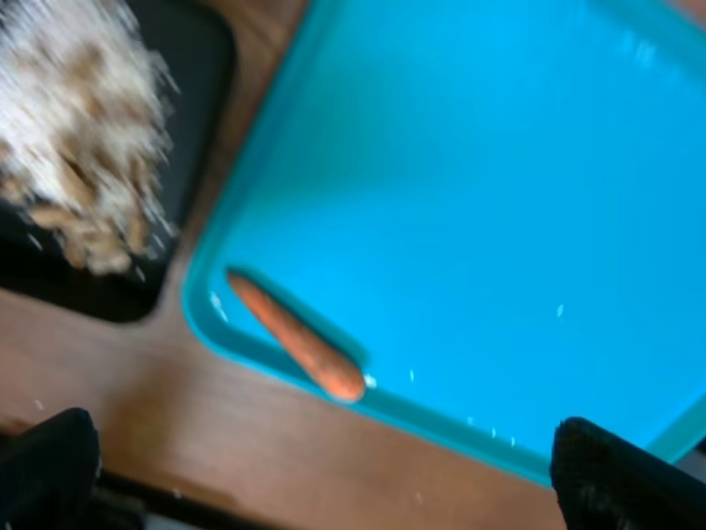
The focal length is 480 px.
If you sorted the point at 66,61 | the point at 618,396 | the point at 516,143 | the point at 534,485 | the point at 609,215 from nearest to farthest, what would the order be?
the point at 66,61
the point at 516,143
the point at 609,215
the point at 618,396
the point at 534,485

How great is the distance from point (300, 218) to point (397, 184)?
6.3cm

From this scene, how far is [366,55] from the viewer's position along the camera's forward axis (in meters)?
0.260

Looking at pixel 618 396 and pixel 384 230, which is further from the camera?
pixel 618 396

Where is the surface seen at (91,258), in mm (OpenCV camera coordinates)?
(-165, -4, 292)

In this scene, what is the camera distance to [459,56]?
0.265 meters

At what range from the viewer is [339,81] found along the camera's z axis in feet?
0.869

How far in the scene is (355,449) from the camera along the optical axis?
393mm

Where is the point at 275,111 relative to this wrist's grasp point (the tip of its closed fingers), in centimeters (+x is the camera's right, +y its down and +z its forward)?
(-3.7, -12.0, 16.9)

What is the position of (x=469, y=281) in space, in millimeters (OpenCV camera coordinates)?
(78, 11, 328)

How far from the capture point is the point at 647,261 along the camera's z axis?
0.333 meters

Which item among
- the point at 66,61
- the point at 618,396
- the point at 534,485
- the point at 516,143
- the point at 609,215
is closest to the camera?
the point at 66,61

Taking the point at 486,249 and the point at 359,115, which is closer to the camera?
the point at 359,115

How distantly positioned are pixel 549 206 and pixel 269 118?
18.2cm

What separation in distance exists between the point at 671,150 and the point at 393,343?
213 mm

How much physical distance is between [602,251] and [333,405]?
8.70 inches

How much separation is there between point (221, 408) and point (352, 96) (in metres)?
0.248

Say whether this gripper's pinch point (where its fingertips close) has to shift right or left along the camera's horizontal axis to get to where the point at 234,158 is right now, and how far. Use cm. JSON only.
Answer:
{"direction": "left", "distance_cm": 6.4}

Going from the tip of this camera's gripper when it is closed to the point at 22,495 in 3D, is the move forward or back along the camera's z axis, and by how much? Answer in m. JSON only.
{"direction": "back", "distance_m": 0.025}

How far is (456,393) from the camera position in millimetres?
371

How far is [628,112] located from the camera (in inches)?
11.32

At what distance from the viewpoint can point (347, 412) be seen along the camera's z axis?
37.4 cm

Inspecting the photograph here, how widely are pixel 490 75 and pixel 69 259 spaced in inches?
10.88

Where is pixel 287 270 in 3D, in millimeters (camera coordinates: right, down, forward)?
(-43, 3, 312)

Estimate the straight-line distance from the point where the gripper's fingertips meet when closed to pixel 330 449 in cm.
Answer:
31.9

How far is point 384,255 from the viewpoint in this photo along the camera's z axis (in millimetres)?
314

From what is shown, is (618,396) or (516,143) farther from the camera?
(618,396)
